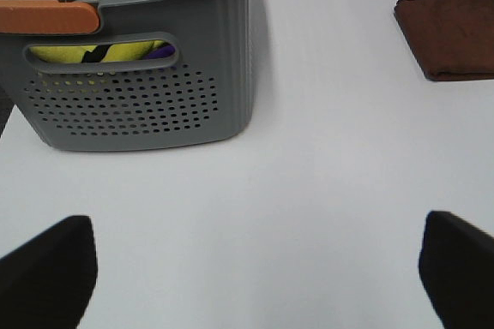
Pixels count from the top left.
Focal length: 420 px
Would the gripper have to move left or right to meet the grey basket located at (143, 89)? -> left
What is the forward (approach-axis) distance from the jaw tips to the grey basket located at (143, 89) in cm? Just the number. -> 25.4
